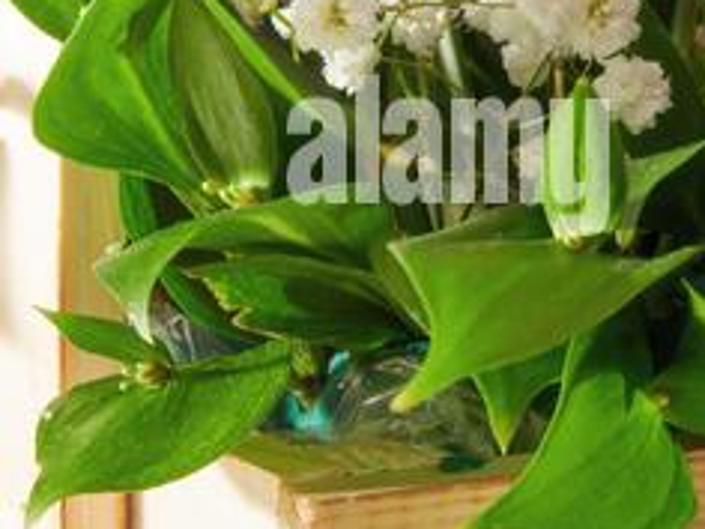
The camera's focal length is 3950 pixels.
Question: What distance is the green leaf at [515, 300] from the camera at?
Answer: 31.2 in

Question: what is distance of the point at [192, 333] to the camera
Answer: 36.1 in

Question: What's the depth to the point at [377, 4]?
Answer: 33.1 in

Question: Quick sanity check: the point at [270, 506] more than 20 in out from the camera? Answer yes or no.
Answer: yes

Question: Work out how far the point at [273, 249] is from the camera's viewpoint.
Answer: 34.0 in

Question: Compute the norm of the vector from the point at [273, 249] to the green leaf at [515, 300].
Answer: 3.5 in

